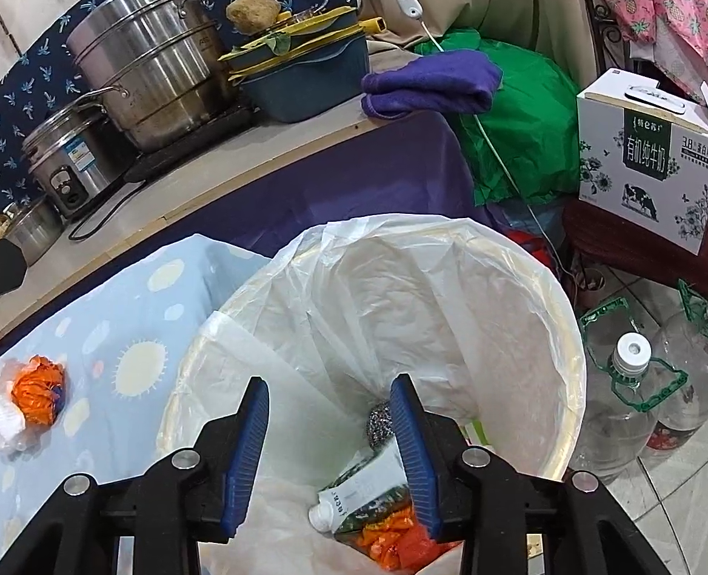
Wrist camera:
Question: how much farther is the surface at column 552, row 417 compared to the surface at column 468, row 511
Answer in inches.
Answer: 3.7 inches.

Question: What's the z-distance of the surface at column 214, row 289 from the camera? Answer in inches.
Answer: 15.0 inches.

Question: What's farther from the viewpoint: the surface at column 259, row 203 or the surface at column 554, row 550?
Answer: The surface at column 259, row 203.

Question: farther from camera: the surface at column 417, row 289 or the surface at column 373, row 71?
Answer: The surface at column 373, row 71.

